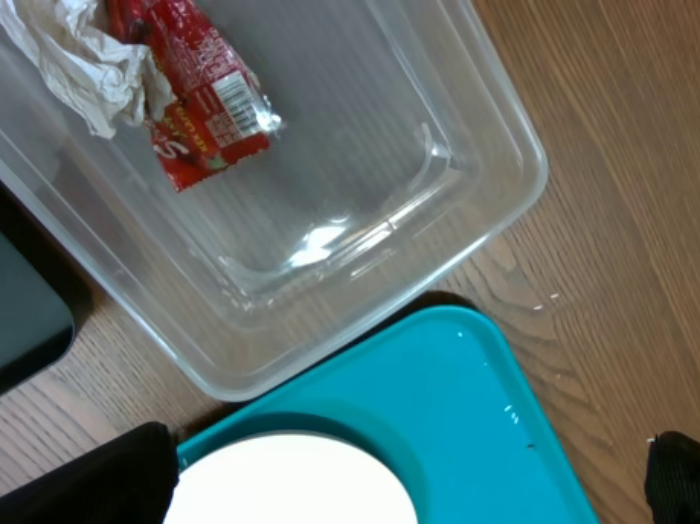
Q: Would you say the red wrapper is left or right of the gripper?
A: left
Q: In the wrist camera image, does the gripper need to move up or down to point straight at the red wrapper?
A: up
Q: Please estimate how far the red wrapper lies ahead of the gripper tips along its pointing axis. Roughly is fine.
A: 8 in
